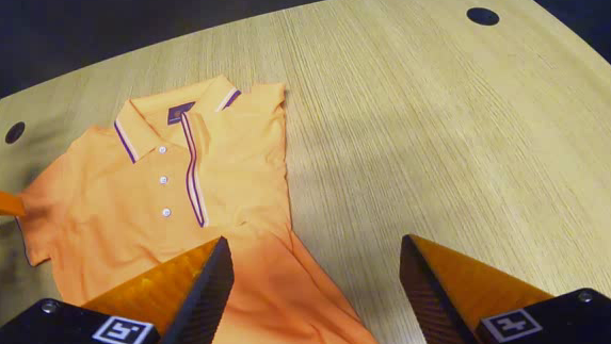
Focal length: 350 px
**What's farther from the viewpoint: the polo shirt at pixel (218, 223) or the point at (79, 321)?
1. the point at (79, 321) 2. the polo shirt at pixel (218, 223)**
2. the polo shirt at pixel (218, 223)

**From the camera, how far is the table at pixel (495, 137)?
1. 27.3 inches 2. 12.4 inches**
2. 12.4 inches

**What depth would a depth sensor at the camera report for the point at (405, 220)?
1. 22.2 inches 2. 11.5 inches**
2. 11.5 inches

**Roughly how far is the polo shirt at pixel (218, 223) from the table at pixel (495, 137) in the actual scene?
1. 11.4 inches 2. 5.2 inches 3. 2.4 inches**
1. 11.4 inches

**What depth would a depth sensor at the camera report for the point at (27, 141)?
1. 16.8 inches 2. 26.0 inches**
1. 16.8 inches

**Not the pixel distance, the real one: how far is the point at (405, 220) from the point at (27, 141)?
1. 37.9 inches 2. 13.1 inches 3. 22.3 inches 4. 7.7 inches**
3. 22.3 inches

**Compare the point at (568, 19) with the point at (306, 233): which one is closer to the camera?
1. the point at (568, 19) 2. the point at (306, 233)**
2. the point at (306, 233)

